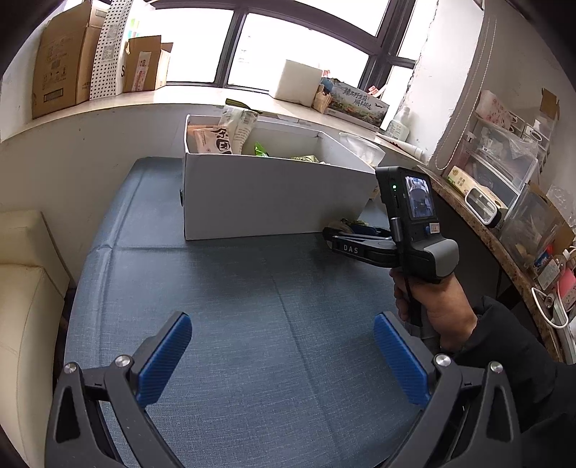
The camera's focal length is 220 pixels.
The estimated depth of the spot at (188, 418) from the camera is 5.1 in.
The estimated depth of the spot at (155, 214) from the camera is 11.3 in.
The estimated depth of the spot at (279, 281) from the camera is 10.5 in.
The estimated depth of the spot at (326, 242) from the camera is 13.7 in.
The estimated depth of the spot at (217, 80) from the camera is 28.5 in.
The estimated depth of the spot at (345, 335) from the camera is 9.2 in.
